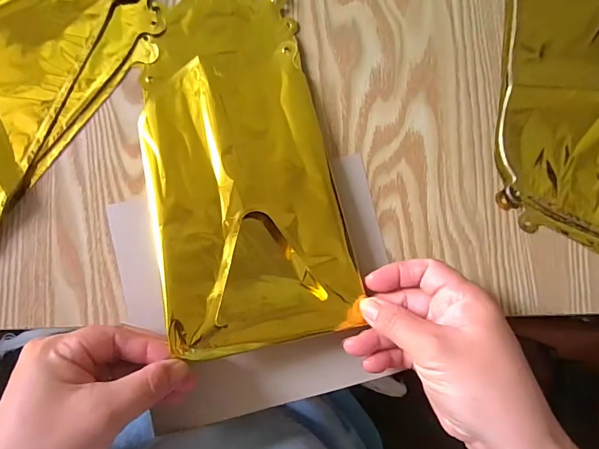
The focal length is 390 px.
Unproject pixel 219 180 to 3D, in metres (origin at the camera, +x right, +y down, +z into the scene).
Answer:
(-0.057, -0.030, 0.264)

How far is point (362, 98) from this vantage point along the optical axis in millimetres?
313

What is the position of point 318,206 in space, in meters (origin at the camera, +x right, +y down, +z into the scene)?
(0.012, -0.013, 0.280)

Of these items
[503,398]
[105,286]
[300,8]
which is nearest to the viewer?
[503,398]

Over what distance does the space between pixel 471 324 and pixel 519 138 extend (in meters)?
0.178

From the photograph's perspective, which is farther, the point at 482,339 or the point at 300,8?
the point at 300,8

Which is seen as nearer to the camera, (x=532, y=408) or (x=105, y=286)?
(x=532, y=408)

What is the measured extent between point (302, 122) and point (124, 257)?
16.3cm

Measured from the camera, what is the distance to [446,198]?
0.320 metres

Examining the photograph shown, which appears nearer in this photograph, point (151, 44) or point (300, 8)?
point (151, 44)

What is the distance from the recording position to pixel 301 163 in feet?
0.933

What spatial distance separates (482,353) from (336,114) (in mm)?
190

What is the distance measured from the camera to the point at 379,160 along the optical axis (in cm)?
31.0

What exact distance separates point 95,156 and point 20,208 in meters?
0.062

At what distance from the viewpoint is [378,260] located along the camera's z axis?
300 mm

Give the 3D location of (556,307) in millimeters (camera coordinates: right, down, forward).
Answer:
(198, 65, 331)

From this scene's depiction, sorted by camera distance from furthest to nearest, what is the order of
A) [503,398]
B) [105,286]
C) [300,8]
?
[300,8] → [105,286] → [503,398]

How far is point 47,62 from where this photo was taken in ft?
0.846

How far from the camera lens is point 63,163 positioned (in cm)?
26.1

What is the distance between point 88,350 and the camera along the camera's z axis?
0.204m

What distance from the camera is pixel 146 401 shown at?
0.670 feet

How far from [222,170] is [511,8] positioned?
0.282m

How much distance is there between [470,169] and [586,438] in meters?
0.612
